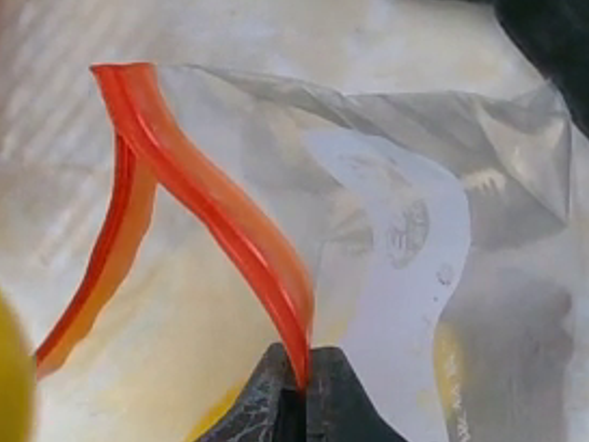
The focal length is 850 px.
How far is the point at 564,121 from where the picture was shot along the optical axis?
0.375 m

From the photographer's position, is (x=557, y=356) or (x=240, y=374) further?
(x=240, y=374)

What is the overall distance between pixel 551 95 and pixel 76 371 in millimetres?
257

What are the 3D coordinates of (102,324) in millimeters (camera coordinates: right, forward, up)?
(-91, 407, -50)

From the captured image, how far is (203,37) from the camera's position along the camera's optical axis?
422mm

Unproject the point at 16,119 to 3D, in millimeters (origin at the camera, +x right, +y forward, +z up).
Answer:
(-139, 430, 51)

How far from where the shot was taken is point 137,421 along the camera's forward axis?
398 millimetres

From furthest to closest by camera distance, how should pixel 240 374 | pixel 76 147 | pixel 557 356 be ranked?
pixel 76 147
pixel 240 374
pixel 557 356

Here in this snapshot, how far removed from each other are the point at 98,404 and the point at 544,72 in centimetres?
25.2

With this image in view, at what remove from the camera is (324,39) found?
1.350ft

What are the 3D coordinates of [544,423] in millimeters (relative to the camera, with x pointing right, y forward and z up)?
(108, 358, -88)

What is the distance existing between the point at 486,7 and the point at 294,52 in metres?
0.094

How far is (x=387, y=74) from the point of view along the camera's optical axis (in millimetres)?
404

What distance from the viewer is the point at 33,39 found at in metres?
0.435

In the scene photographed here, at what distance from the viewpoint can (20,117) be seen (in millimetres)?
430

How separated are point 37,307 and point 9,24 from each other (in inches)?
5.72

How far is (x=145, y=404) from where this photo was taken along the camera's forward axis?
398mm

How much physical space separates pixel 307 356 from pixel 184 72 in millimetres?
284

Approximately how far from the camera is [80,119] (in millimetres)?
425

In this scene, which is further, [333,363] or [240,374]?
[240,374]

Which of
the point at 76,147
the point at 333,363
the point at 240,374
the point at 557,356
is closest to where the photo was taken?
the point at 333,363

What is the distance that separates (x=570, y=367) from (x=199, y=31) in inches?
9.38
